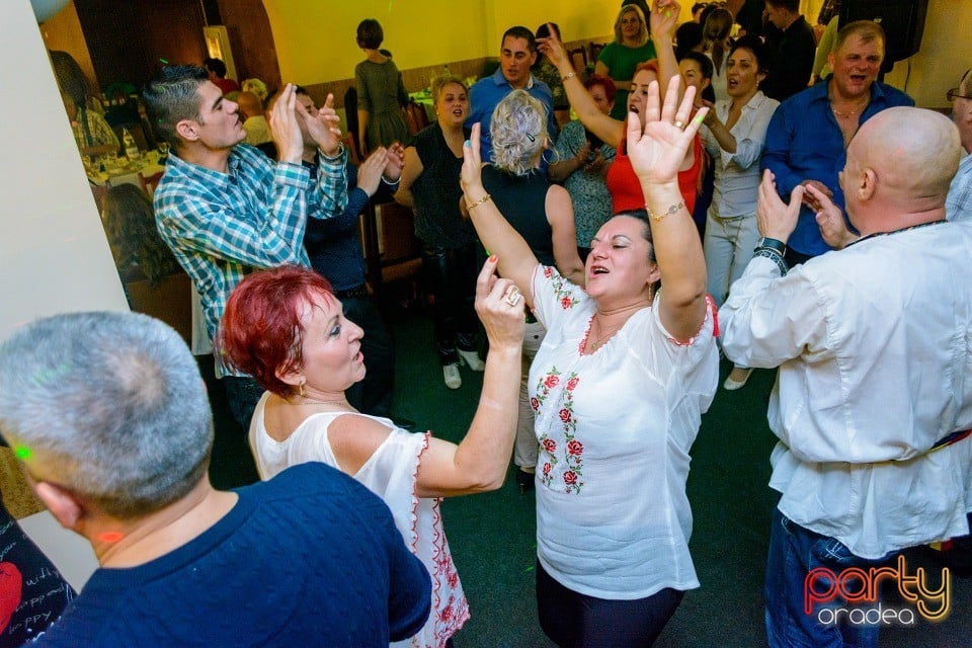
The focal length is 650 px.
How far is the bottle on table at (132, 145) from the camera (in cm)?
474.8
